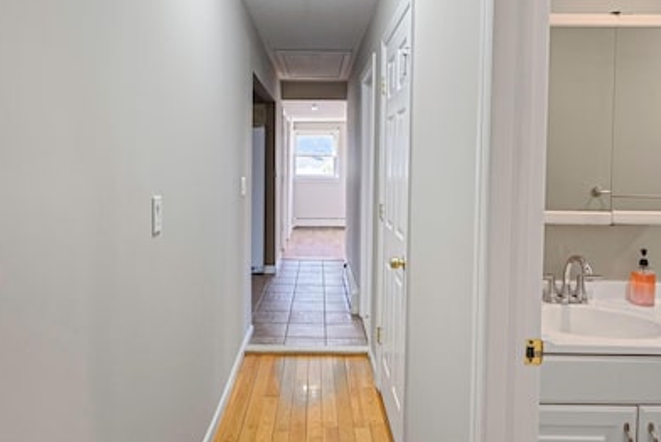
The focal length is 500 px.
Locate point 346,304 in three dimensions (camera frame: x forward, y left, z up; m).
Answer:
(4.66, -0.14, -0.74)

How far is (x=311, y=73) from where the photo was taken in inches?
220

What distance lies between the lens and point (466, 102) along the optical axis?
125 cm

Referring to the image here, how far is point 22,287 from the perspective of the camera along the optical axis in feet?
2.79

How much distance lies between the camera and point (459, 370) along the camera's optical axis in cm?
135

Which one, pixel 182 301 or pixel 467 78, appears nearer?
pixel 467 78

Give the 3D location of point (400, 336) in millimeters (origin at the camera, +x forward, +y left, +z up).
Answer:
(2333, -312, -512)

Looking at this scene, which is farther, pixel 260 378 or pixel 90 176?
pixel 260 378

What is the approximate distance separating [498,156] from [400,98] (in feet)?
4.39

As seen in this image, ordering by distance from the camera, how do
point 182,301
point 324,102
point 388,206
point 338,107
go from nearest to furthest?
point 182,301, point 388,206, point 324,102, point 338,107

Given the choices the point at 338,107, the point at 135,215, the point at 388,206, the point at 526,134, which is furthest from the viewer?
the point at 338,107

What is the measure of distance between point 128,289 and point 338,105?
7125 millimetres

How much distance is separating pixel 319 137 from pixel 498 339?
951 centimetres

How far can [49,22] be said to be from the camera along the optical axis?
0.87 metres

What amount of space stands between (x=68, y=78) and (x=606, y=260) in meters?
1.93

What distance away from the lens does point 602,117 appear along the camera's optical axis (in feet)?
6.24

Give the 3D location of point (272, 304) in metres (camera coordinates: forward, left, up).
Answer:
(4.61, 0.53, -0.74)

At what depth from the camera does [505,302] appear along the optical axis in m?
1.11

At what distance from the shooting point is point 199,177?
2107 millimetres

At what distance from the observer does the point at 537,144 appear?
1.07 metres

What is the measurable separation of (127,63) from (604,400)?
1604mm

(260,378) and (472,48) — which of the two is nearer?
(472,48)

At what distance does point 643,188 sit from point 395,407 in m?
1.42
